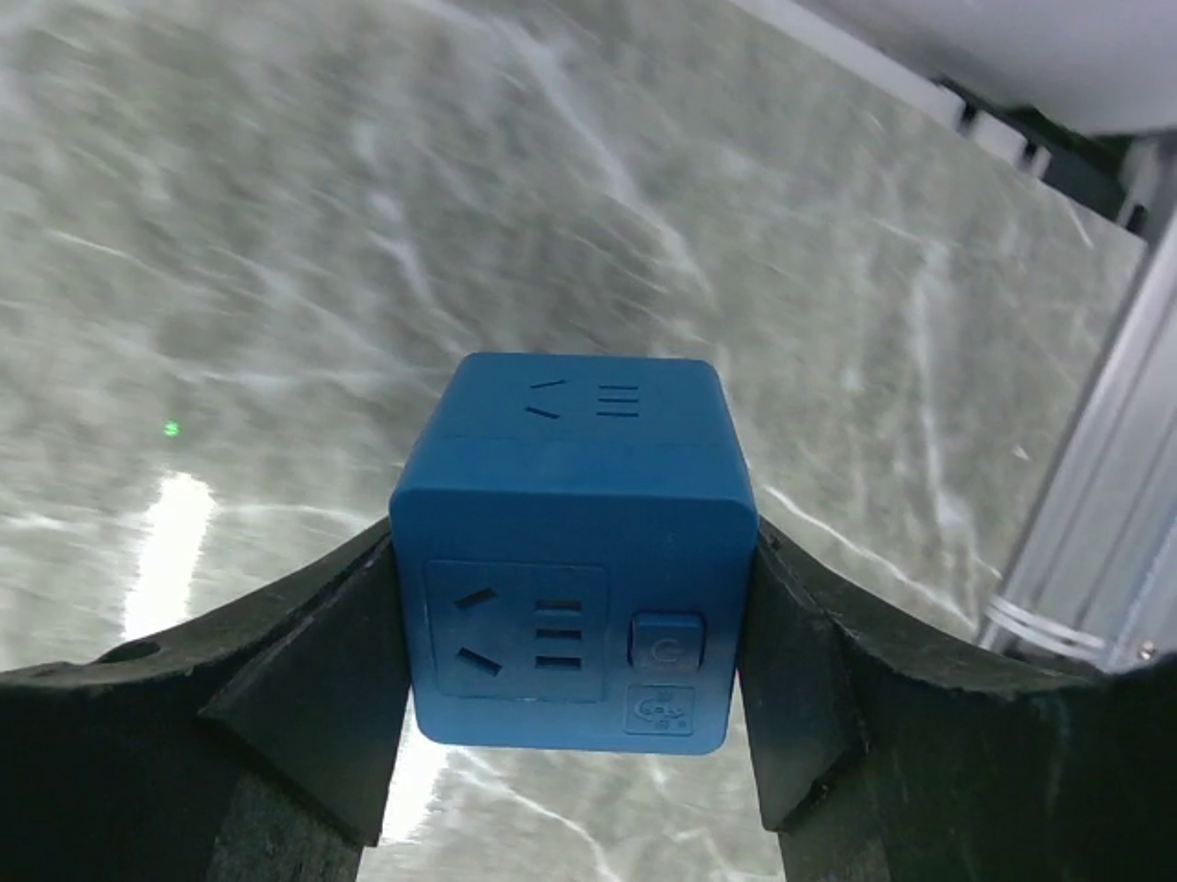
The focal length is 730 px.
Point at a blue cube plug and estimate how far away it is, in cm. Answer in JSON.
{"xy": [574, 509], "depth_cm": 11.2}
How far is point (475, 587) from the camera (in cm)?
11.8
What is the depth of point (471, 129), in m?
0.171
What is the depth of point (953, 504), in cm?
24.9
